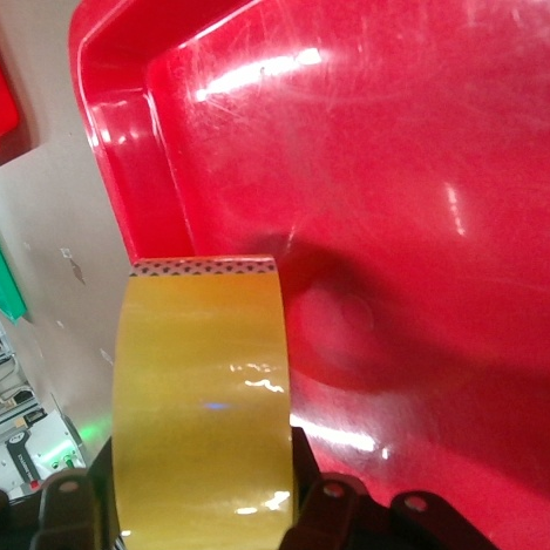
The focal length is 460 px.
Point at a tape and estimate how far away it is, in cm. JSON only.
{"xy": [203, 469], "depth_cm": 11.7}
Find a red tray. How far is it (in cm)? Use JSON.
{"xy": [414, 151], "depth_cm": 12.8}
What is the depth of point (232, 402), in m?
0.119
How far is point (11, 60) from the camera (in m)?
0.383
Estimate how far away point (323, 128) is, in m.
0.150
